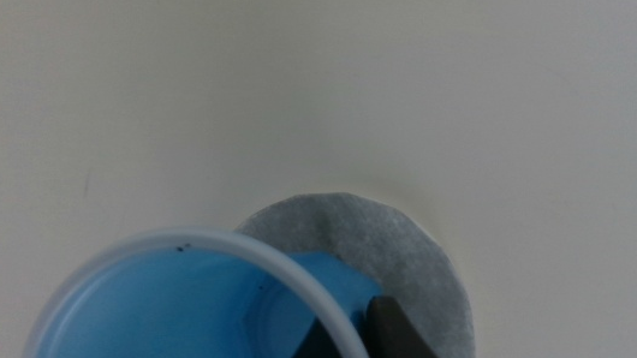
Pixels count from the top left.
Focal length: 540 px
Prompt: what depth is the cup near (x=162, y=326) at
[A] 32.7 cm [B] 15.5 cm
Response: B

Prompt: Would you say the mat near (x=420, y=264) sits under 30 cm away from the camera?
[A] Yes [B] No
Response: A

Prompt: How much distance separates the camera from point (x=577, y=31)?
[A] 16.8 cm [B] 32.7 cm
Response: A

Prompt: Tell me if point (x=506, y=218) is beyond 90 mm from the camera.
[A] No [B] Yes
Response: B

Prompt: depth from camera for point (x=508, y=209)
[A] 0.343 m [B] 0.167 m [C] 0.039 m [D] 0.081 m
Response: B

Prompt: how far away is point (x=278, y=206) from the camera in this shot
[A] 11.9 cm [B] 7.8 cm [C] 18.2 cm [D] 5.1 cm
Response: C

